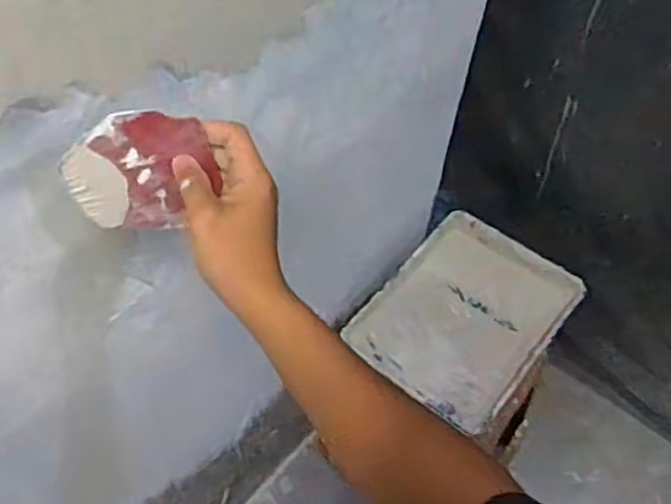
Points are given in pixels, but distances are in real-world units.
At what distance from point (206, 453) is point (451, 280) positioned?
51.0 cm

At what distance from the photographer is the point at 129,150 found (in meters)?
0.45

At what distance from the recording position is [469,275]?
3.894 ft

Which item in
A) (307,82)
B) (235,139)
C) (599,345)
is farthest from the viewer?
(599,345)

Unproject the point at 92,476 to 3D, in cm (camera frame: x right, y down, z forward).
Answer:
(-29.5, 27.2, 79.0)

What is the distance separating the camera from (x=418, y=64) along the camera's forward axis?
87.3 centimetres

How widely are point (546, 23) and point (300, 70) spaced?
19.45 inches

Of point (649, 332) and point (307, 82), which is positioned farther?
point (649, 332)

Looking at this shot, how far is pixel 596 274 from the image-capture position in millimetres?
1335

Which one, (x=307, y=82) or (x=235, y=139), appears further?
(x=307, y=82)

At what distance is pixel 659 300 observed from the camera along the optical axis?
1.23 m

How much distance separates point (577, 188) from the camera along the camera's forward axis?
3.781 ft

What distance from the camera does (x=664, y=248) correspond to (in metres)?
1.15

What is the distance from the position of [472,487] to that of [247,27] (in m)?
0.40

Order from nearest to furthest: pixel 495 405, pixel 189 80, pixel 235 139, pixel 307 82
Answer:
pixel 235 139, pixel 189 80, pixel 307 82, pixel 495 405

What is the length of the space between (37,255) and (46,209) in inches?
1.75

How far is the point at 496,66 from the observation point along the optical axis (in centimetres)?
111.5

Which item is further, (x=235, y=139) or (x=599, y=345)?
(x=599, y=345)

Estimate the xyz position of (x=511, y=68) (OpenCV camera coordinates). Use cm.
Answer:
(27.9, -29.2, 109.7)

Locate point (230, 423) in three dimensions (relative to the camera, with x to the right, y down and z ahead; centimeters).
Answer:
(-17.9, 29.2, 112.2)

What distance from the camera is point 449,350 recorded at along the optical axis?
3.619 feet

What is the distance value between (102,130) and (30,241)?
13.1 centimetres

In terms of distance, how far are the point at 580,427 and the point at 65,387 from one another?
1.29 meters
